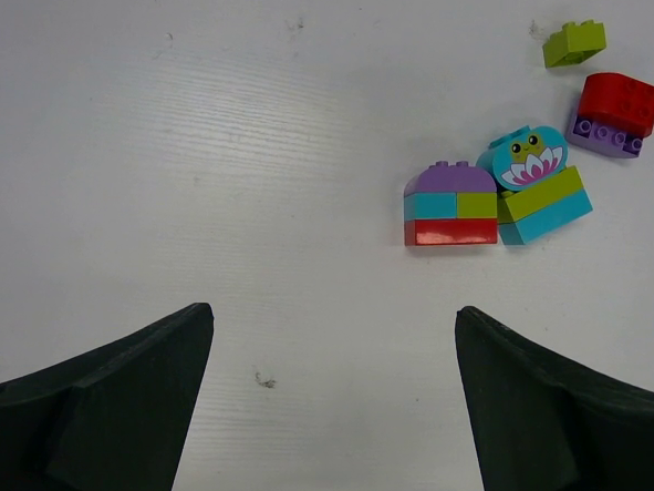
Which border of the image, right or left, is farther from the small lime green brick at (573, 44)?
left
If the small square red plastic brick at (618, 100) is tapped gently on its left side as the camera sees it, so it shifts a bit, are the little teal brick at (421, 205) and the small square red plastic brick at (618, 100) closer together or further apart afterwards?
further apart
Starting from the centre of the picture, which direction leads toward the small square red plastic brick at (618, 100), right or left?
right
Panning which way, right or left, would bring the purple brick at (440, 177) through the centre of the view before it exits?
right
